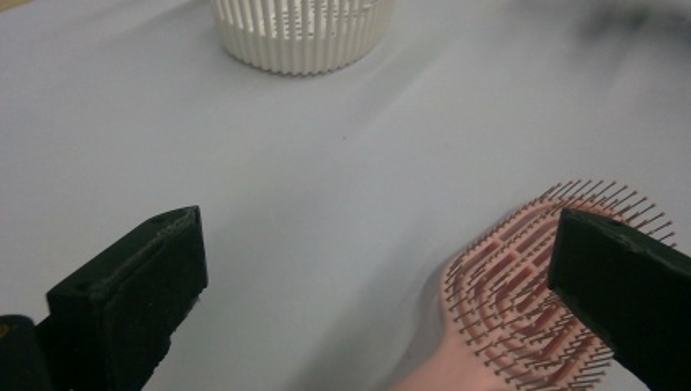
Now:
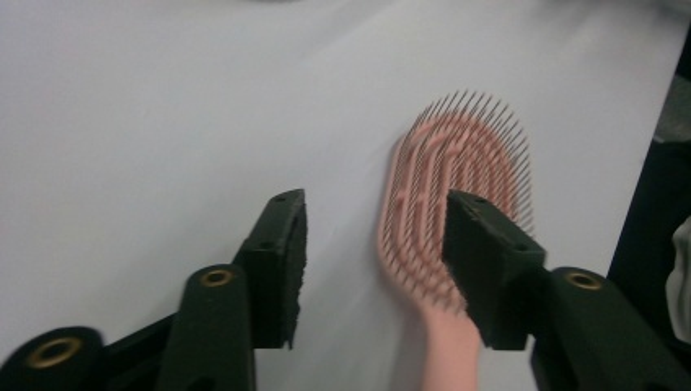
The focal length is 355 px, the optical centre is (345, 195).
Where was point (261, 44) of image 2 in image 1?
[301, 128]
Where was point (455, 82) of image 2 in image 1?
[510, 151]
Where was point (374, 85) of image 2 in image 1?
[425, 164]
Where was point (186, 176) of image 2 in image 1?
[240, 298]
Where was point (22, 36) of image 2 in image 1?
[58, 145]
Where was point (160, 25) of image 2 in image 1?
[195, 116]
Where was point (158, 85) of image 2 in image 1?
[200, 187]
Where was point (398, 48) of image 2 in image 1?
[443, 117]
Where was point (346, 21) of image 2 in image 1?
[385, 92]
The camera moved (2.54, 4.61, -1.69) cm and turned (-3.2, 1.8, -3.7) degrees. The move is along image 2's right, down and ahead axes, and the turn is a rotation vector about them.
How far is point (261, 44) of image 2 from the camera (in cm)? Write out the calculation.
In image 1: (301, 128)
Lens distortion: small
With the camera's turn undone = (301, 128) rotated by (3.2, -1.8, 3.7) degrees = (294, 104)
Parallax in y = 104 - 44 = 60 px
Pixels from centre = 104 - 195 = -91 px
Depth = (focal length * move down - pixels from centre * move ahead) / parallax = (355 * 4.61 - (-91) * (-1.69)) / 60 = (1636.55 - 153.79) / 60 = 1482.76 / 60 = 24.7 cm
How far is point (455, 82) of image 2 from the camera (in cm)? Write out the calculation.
In image 1: (510, 151)
Lens distortion: small
With the camera's turn undone = (510, 151) rotated by (3.2, -1.8, 3.7) degrees = (501, 142)
Parallax in y = 142 - 82 = 60 px
Pixels from centre = 142 - 195 = -53 px
Depth = (focal length * move down - pixels from centre * move ahead) / parallax = (355 * 4.61 - (-53) * (-1.69)) / 60 = (1636.55 - 89.57) / 60 = 1546.98 / 60 = 25.8 cm
